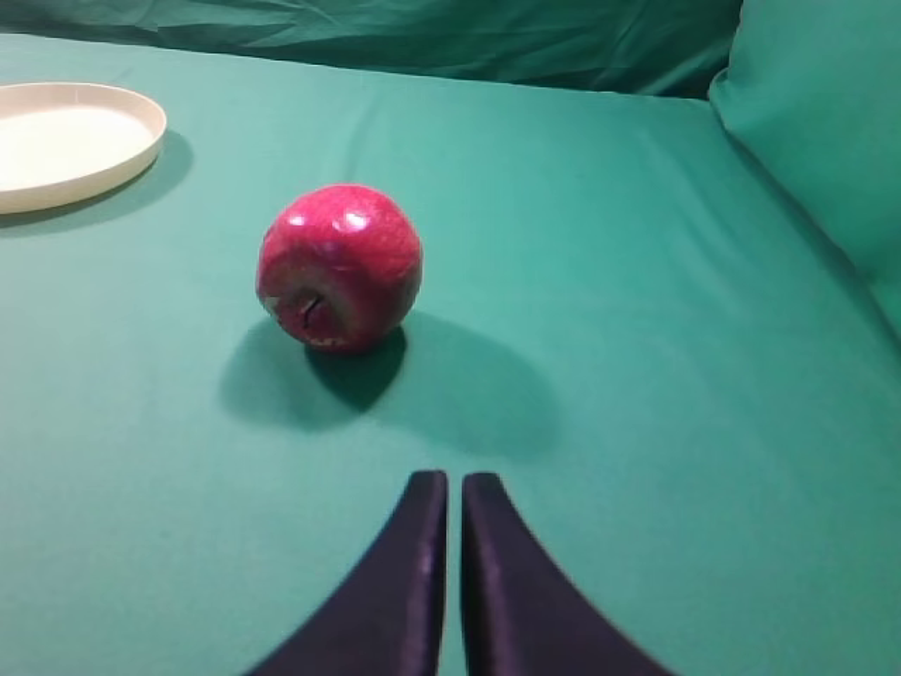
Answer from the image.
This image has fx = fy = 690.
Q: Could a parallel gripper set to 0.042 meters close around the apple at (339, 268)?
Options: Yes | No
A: No
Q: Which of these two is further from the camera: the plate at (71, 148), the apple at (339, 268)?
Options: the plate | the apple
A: the plate
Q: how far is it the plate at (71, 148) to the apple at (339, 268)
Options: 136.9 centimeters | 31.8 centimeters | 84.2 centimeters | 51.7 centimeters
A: 31.8 centimeters
